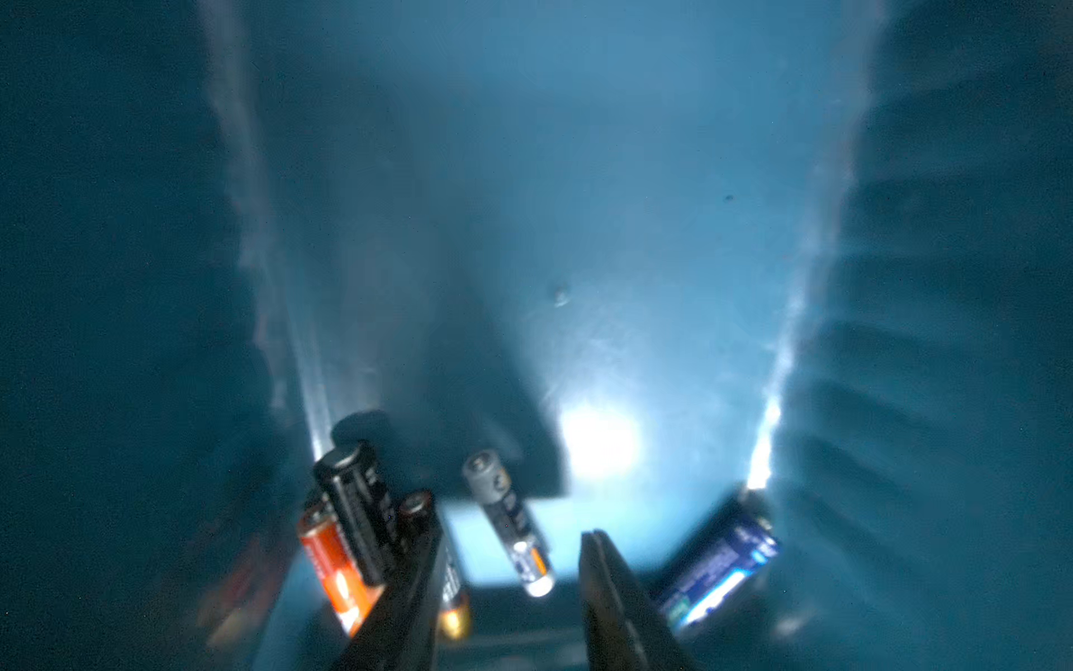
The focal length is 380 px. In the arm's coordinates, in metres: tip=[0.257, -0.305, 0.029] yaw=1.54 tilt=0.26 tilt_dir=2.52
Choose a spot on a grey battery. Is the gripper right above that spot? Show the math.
Grey battery: at (511, 517)
Going straight down, the gripper lands at: (521, 526)
Error right in the picture ≈ -0.003 m
Error up in the picture ≈ 0.002 m
Picture right, in the arm's axes = (cos(yaw), sin(yaw)) = (cos(1.54), sin(1.54)) = (0.031, 1.000)
Picture up, in the arm's axes = (-sin(yaw), cos(yaw)) = (-1.000, 0.031)
Move = error right × picture right + error up × picture up = -0.003 × (0.031, 1.000) + 0.002 × (-1.000, 0.031) = (-0.002, -0.003) m
New position = tip + move = (0.257, -0.305) + (-0.002, -0.003) = (0.255, -0.308) m
Distance to move = √((-0.002)² + (-0.003)²) = 0.004 m
Lined up (within 0.02 m)? 0.004 < 0.02, so yes
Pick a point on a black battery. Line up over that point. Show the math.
Black battery: at (355, 512)
Going straight down, the gripper lands at: (521, 526)
Error right in the picture ≈ -0.041 m
Error up in the picture ≈ 0.012 m
Picture right, in the arm's axes = (cos(yaw), sin(yaw)) = (cos(1.54), sin(1.54)) = (0.031, 1.000)
Picture up, in the arm's axes = (-sin(yaw), cos(yaw)) = (-1.000, 0.031)
Move = error right × picture right + error up × picture up = -0.041 × (0.031, 1.000) + 0.012 × (-1.000, 0.031) = (-0.013, -0.041) m
New position = tip + move = (0.257, -0.305) + (-0.013, -0.041) = (0.244, -0.346) m
Distance to move = √((-0.013)² + (-0.041)²) = 0.043 m
Lined up before moving (within 0.02 m)? 0.043 ≥ 0.02, so no
